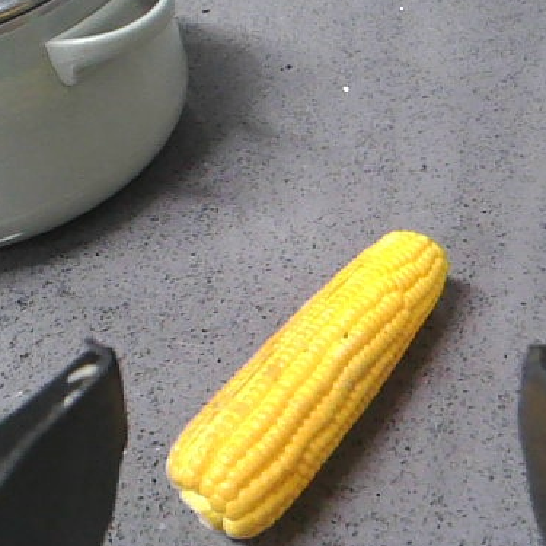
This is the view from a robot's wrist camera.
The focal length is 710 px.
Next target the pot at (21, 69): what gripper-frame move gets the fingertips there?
Left by 13.7 centimeters, up by 1.1 centimeters, forward by 23.7 centimeters
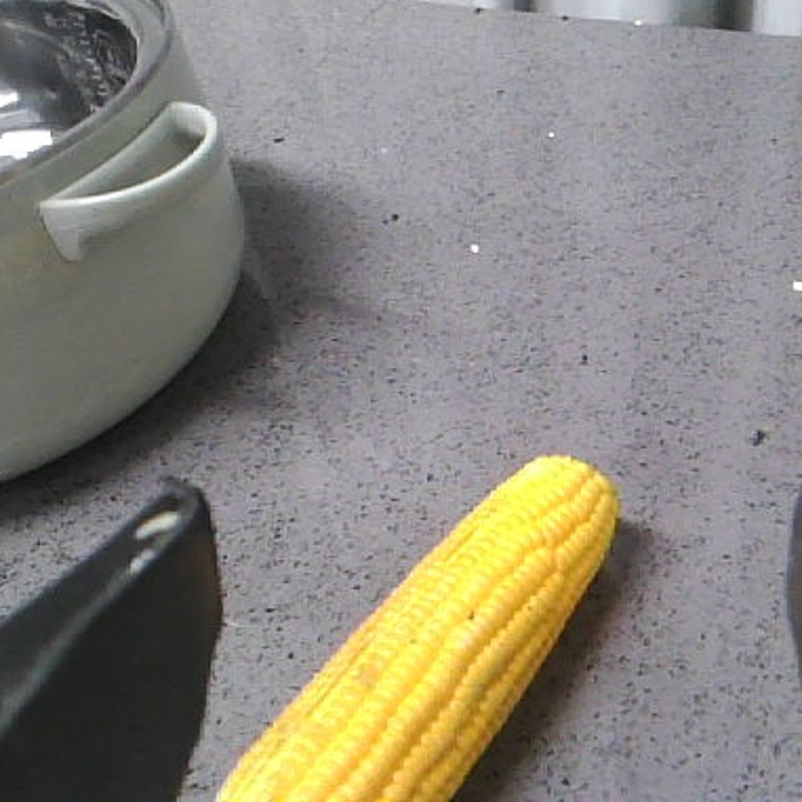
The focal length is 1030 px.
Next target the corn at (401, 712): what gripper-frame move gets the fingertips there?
Left by 2.6 centimeters, down by 13.1 centimeters, forward by 11.5 centimeters
